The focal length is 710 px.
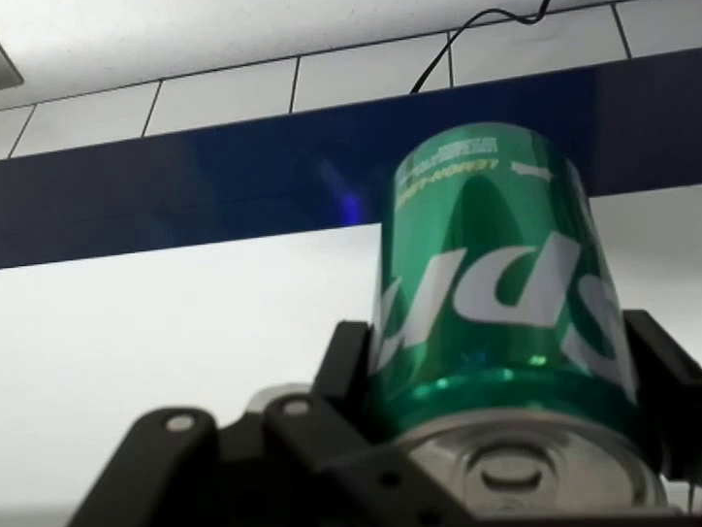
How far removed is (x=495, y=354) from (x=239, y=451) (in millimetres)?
48

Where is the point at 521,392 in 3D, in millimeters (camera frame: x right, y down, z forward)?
(30, 22, 123)

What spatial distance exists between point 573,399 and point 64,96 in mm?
1076

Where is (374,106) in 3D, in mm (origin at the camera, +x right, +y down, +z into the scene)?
(10, -67, 304)

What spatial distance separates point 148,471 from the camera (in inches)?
4.09

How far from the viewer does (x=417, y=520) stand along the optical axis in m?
0.09

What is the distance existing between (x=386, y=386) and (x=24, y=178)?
258mm

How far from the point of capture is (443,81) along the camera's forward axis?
88.2 cm

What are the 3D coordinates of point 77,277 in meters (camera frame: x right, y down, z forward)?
(-0.111, 0.006, 0.290)

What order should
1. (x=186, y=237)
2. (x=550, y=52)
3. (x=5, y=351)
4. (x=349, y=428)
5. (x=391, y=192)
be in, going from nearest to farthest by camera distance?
1. (x=349, y=428)
2. (x=391, y=192)
3. (x=186, y=237)
4. (x=5, y=351)
5. (x=550, y=52)

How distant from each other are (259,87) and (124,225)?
70.0 centimetres

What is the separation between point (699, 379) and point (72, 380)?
0.30 meters

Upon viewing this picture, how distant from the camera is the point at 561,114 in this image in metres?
0.28

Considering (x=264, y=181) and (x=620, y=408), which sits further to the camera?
(x=264, y=181)

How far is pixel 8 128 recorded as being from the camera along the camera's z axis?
103.7 centimetres

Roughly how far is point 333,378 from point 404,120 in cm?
18.0

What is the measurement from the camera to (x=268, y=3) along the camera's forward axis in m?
0.92

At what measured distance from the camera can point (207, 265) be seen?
27.9 centimetres

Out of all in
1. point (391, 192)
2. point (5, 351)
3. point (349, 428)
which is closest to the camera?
point (349, 428)

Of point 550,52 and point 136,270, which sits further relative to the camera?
point 550,52

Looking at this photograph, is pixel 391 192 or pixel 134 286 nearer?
pixel 391 192

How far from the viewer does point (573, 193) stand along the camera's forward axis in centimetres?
17.1

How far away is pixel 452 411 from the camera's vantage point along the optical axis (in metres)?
0.12
